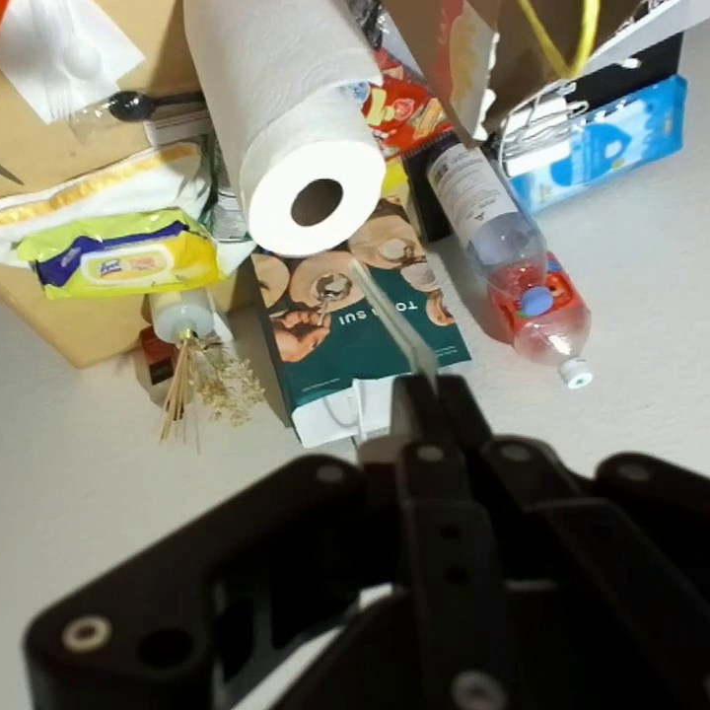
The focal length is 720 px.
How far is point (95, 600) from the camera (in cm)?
9.1
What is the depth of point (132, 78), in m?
0.71
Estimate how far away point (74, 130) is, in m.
0.74
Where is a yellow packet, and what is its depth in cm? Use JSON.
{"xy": [123, 254], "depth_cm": 84.5}
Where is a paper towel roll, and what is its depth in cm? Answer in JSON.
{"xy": [281, 52], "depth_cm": 49.3}
